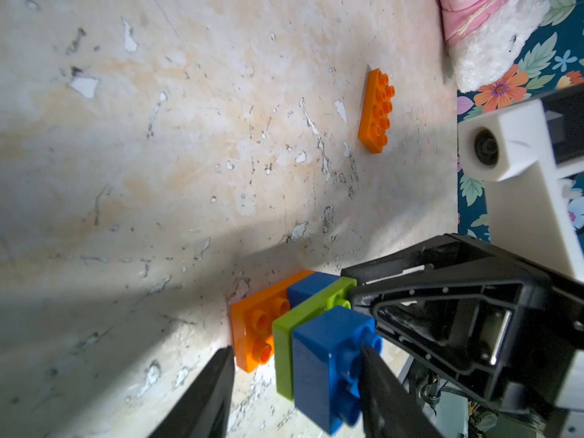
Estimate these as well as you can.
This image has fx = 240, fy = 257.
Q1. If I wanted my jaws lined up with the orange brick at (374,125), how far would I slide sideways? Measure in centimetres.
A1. 6.7 to the right

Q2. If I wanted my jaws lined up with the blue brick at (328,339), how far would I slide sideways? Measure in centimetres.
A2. 1.1 to the right

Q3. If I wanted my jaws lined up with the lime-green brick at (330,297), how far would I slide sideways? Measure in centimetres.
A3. 1.6 to the right

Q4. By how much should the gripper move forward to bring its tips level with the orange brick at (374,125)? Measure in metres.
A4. 0.163

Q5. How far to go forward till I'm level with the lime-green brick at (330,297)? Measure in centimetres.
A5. 3.1

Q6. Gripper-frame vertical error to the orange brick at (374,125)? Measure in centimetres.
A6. 6.1 up

